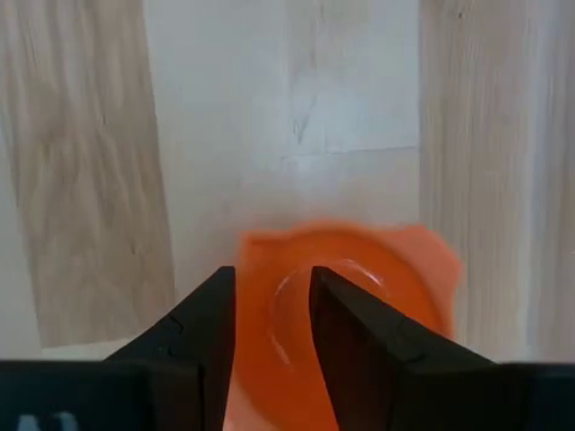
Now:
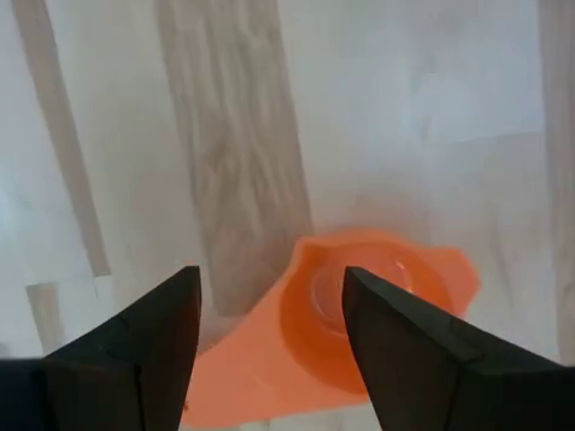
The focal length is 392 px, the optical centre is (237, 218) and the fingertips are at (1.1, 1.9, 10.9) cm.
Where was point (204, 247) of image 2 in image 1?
[29, 258]
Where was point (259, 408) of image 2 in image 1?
out of view
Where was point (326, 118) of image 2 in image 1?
[190, 103]
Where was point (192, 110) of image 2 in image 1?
[17, 74]
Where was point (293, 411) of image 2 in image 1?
out of view
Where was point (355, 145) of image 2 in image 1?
[222, 139]
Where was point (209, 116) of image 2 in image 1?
[40, 84]
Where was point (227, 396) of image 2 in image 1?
out of view
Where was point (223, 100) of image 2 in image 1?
[61, 65]
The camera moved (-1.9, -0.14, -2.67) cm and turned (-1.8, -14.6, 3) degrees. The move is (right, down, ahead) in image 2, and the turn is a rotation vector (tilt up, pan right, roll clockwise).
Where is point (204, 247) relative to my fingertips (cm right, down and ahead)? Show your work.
Same point in image 1: (29, 258)
Lens distortion: small
Without the rotation = (29, 258) rotated by (1.8, 14.6, -3) degrees = (146, 250)
Disparity in x = 146 - 204 = -58 px
Pixels from centre = 146 - 237 = -91 px
Depth = (focal length · move right - pixels from centre · move ahead) / disparity = (392 · (-1.9) - (-91) · (-2.67)) / (-58) = (-744.8 - 242.97) / (-58) = -987.77 / (-58) = 17.0 cm
Right of the camera = (x - centre x) · depth / focal length = (204 - 237) · 17.0 / 392 = -1.4 cm
Down from the camera = (y - centre y) · depth / focal length = (247 - 218) · 17.0 / 392 = 1.3 cm
Offset = (right, down, depth) - fingertips = (-1.4, 1.3, 17.0) - (1.1, 1.9, 10.9) = (-2.5, -0.6, 6.1) cm
Between the fingers? no
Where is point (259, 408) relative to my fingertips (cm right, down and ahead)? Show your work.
Same point in image 1: out of view, so can't triangulate
Depth by eye ≈ 16.4 cm
Right of the camera = (x - centre x) · depth / focal length = (259 - 237) · 16.4 / 392 = 0.9 cm
Down from the camera = (y - centre y) · depth / focal length = (408 - 218) · 16.4 / 392 = 7.9 cm
Offset = (right, down, depth) - fingertips = (0.9, 7.9, 16.4) - (1.1, 1.9, 10.9) = (-0.2, 6.0, 5.5) cm
Between the fingers? no
